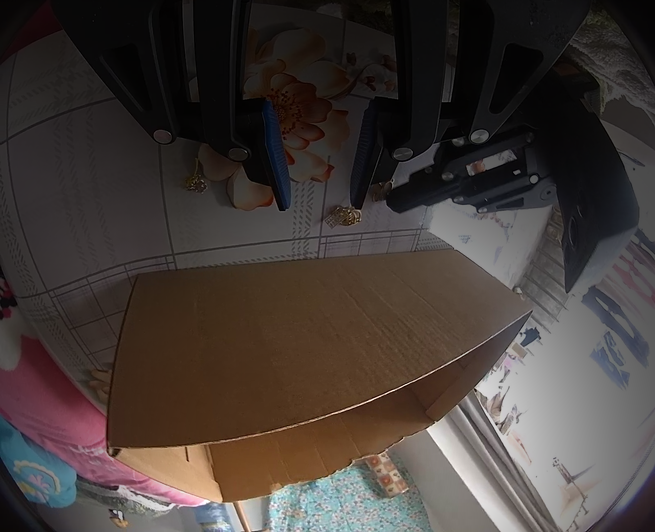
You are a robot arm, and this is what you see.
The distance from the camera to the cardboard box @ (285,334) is 4.7 inches.
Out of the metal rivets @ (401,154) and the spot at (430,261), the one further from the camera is the spot at (430,261).
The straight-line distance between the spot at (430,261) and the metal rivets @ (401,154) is 6.5 inches.
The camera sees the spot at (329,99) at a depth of 5.2 inches.
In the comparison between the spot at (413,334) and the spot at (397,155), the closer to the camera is the spot at (397,155).
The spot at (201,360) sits 3.8 inches from the camera.
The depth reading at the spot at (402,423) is 11.0 inches.
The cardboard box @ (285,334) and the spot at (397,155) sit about 3.7 inches from each other.
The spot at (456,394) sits 9.7 inches from the camera.
